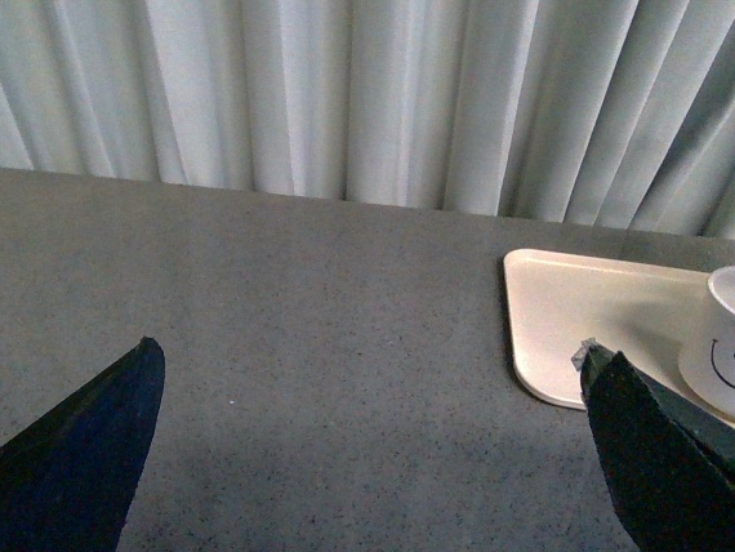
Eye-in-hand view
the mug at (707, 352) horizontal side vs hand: right
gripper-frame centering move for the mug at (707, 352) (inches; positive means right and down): (11.0, 7.4)
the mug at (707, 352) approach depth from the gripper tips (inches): 8.4
